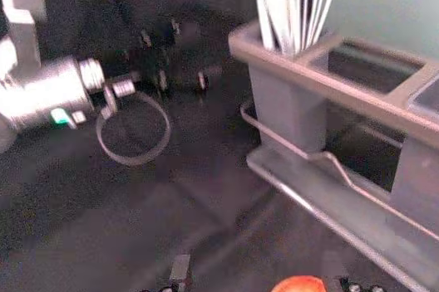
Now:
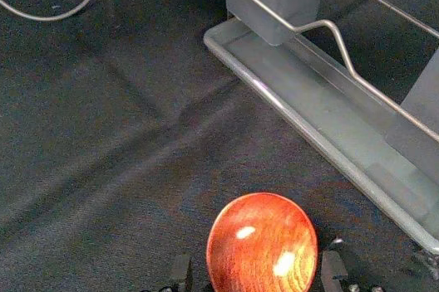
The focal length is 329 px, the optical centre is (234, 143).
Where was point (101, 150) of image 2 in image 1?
[179, 252]
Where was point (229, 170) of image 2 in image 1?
[275, 260]
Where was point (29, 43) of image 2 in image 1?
[120, 176]
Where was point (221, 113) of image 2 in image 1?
[264, 216]
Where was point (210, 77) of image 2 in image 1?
[253, 189]
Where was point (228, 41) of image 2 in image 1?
[264, 161]
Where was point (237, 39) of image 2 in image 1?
[270, 159]
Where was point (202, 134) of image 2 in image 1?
[252, 234]
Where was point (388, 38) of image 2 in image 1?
[386, 145]
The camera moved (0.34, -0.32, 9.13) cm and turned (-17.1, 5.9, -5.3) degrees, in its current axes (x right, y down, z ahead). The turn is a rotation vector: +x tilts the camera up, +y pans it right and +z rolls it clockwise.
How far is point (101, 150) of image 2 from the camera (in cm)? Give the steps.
Match in image 1: (179, 252)
Lens distortion: small
With the camera's turn undone = (179, 252) rotated by (17.1, -5.9, 5.3) degrees = (142, 145)
Parallax in x = 142 - 101 = 41 px
Pixels from centre = 142 - 234 = -92 px
Depth = (focal length * move right - pixels from centre * move ahead) / parallax = (329 * 0.34 - (-92) * 9.13) / 41 = (111.86 - (-839.96)) / 41 = 951.82 / 41 = 23.2 cm
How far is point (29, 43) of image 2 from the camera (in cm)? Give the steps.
Match in image 1: (120, 176)
Lens distortion: small
With the camera's turn undone = (120, 176) rotated by (17.1, -5.9, 5.3) degrees = (80, 63)
Parallax in x = 80 - 29 = 51 px
Pixels from centre = 80 - 234 = -154 px
Depth = (focal length * move right - pixels from centre * move ahead) / parallax = (329 * 0.34 - (-154) * 9.13) / 51 = (111.86 - (-1406.02)) / 51 = 1517.88 / 51 = 29.8 cm
